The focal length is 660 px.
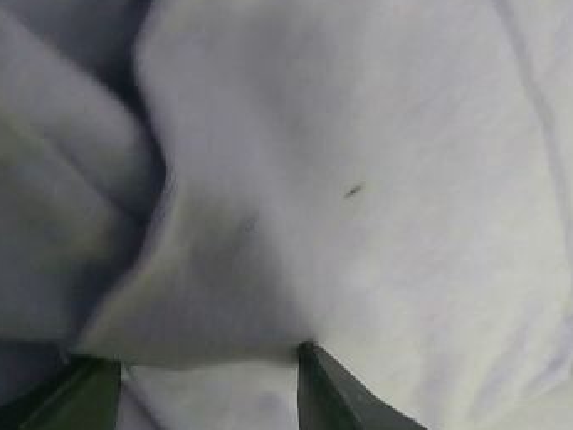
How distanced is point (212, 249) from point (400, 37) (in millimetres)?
58

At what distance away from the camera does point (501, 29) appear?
0.154 m

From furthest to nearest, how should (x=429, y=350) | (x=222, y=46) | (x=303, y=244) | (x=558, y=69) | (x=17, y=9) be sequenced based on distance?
(x=429, y=350) > (x=558, y=69) > (x=303, y=244) > (x=222, y=46) > (x=17, y=9)

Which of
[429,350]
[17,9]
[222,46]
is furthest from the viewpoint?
[429,350]

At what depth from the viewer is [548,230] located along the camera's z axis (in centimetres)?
20.3

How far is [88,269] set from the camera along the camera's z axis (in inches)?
4.85

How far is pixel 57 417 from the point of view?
96 millimetres

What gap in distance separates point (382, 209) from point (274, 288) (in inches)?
1.31

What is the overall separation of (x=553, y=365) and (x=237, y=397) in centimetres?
13.2

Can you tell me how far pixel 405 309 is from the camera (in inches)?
7.17

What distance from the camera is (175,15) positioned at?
4.35 inches

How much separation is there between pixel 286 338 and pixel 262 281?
0.022 meters

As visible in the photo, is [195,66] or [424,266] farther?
[424,266]

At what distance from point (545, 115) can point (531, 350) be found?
0.090 meters

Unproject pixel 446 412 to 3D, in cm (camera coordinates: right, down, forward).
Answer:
(5.3, 6.7, 22.1)

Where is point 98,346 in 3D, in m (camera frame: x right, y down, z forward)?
(-0.039, 0.027, 0.131)

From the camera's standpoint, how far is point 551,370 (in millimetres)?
241

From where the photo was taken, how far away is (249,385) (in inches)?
6.52

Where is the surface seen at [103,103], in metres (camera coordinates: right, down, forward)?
(-0.031, -0.018, 0.109)

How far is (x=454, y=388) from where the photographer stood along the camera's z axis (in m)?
0.215

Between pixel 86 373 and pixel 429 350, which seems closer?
pixel 86 373

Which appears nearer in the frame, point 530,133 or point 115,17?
point 115,17
